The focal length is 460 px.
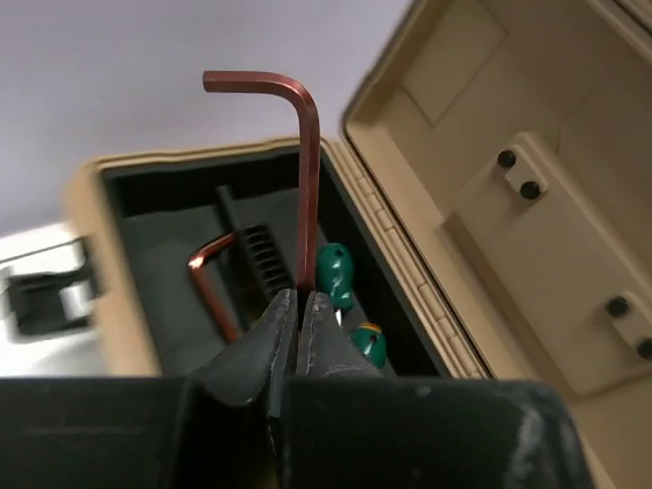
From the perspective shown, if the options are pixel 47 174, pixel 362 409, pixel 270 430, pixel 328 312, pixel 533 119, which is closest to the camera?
pixel 362 409

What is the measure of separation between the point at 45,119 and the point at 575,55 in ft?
1.382

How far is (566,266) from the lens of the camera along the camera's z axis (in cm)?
31.2

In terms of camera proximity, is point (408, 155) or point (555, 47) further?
point (408, 155)

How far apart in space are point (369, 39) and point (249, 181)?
254mm

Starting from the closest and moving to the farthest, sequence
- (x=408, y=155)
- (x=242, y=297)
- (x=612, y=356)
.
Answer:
(x=612, y=356), (x=242, y=297), (x=408, y=155)

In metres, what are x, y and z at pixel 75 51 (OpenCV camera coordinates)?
(-0.202, -0.155, 0.364)

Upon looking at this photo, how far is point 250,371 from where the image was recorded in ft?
0.270

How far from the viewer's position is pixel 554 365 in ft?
1.085

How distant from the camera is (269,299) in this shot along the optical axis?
342 mm

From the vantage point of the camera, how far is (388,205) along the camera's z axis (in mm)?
422

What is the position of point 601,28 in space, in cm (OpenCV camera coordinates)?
(16.6, -13.0, 27.6)

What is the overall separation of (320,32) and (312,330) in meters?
0.462

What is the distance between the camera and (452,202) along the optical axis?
1.253 feet

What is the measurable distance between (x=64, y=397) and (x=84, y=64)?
42.2 cm

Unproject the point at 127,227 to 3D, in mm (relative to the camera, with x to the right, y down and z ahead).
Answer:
(-168, -14, 385)

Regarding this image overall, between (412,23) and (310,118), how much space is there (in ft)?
0.922

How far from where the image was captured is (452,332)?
1.227ft

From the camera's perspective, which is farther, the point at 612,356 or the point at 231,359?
the point at 612,356

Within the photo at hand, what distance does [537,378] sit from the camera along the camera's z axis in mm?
341

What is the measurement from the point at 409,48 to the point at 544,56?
0.382 ft

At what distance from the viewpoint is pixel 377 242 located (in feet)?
1.325

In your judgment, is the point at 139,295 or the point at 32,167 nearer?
the point at 139,295
